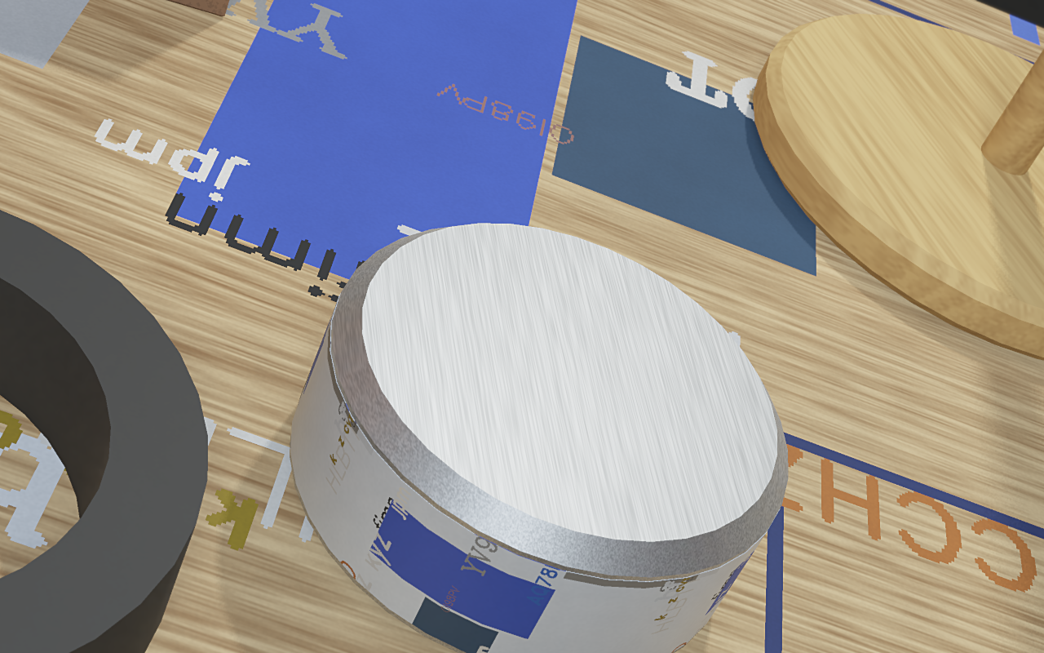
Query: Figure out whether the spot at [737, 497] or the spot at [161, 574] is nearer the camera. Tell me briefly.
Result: The spot at [161, 574] is closest.
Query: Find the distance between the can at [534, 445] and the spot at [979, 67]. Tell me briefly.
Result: roughly 0.270 metres
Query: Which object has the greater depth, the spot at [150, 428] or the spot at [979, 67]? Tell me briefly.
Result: The spot at [979, 67] is the farther one.
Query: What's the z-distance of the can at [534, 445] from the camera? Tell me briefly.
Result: It's about 0.292 metres away.
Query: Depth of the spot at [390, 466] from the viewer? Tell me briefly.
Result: Its depth is about 0.283 metres.
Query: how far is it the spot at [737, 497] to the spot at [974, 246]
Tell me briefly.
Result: My estimate is 0.160 metres.
